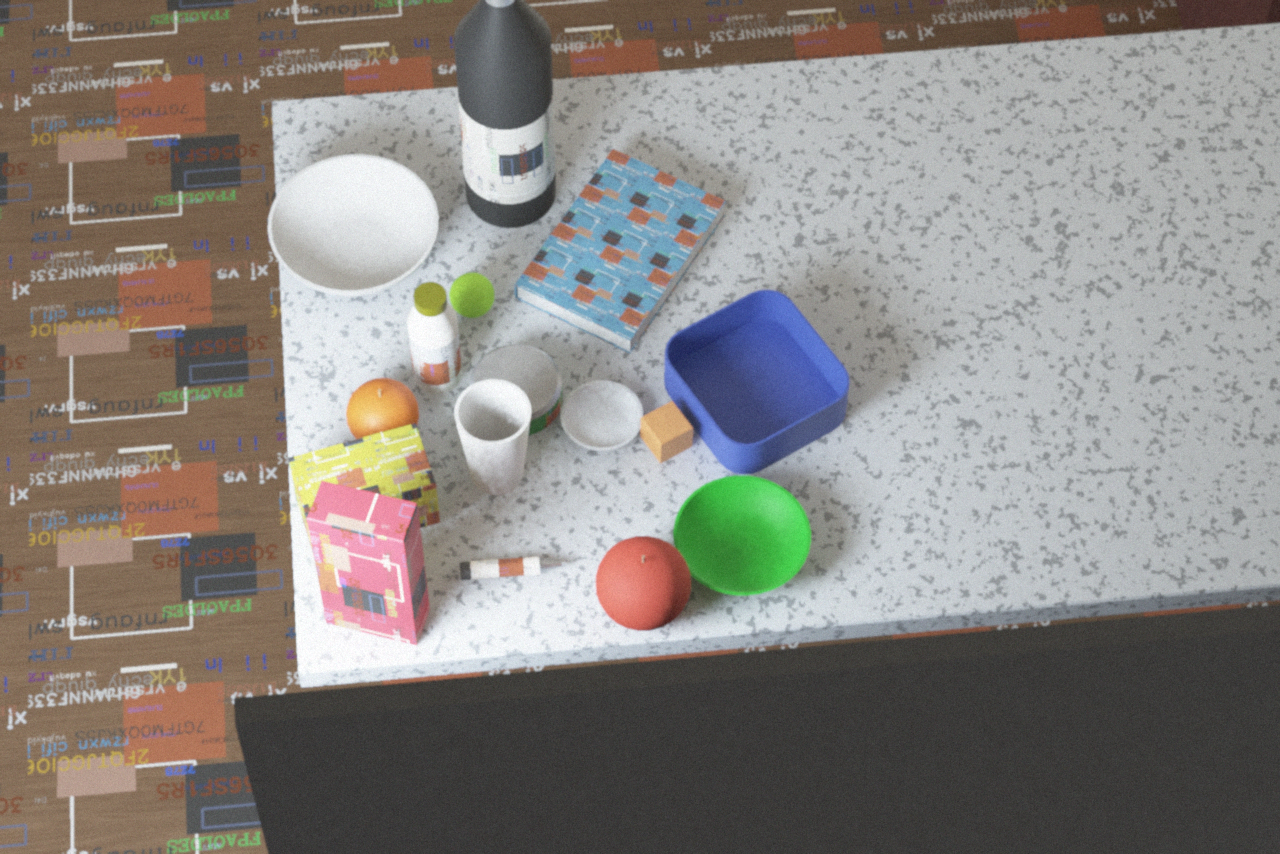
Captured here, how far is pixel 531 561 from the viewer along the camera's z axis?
2617 millimetres

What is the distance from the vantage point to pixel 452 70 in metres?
3.92

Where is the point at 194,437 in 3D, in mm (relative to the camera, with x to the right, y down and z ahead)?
(-549, 13, 3620)

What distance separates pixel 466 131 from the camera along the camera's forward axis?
272.9 centimetres

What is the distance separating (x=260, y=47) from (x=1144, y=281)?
1555 mm

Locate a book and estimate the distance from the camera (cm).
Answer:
(620, 250), 278.6 cm

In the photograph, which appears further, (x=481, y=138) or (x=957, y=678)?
(x=481, y=138)

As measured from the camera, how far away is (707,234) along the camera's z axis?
2.81m

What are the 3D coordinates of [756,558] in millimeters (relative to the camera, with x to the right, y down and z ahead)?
(104, 118, 2634)

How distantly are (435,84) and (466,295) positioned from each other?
1.22 m

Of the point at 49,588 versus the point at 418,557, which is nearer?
the point at 418,557

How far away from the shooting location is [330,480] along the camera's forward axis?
102.23 inches

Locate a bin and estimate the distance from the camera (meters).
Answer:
(756, 381), 2.734 meters

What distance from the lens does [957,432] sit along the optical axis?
8.889 ft

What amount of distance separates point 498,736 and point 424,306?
64.4 centimetres

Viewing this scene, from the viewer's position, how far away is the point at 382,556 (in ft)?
8.08

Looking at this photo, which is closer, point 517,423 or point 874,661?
point 874,661

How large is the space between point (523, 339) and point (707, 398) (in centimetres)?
18.4

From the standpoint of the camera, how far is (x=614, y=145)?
288.0 centimetres
